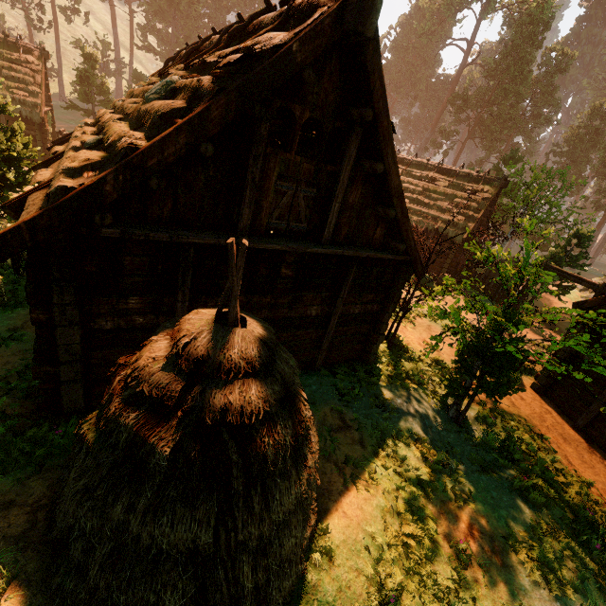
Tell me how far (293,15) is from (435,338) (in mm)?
6981

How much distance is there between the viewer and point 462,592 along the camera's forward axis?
4.96 meters

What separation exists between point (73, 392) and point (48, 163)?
22.1ft

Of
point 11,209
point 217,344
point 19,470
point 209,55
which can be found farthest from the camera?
point 209,55

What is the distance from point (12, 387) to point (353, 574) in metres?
6.97

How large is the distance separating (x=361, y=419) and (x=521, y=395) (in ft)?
23.1

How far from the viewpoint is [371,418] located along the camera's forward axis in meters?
7.73

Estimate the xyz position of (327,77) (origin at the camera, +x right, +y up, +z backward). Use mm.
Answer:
(435, 4070, -5461)

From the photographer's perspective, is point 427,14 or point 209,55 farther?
point 427,14

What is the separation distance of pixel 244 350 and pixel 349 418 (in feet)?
17.6

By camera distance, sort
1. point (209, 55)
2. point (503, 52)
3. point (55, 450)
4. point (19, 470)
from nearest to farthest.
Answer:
point (19, 470) → point (55, 450) → point (209, 55) → point (503, 52)

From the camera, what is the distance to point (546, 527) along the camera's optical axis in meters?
6.20

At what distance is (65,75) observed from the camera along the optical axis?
56875 millimetres

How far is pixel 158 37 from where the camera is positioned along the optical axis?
1993 inches

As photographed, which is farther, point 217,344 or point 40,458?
point 40,458

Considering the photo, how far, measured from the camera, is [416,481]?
6410 mm

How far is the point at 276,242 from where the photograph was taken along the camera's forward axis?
6.14 m

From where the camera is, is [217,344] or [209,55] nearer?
[217,344]

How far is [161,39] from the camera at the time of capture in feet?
167

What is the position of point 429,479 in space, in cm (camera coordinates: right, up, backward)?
(272, -380, -651)

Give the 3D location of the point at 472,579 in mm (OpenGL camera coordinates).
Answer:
(2886, -4702, -5145)

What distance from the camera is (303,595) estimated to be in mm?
3887

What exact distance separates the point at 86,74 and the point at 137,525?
43259 millimetres
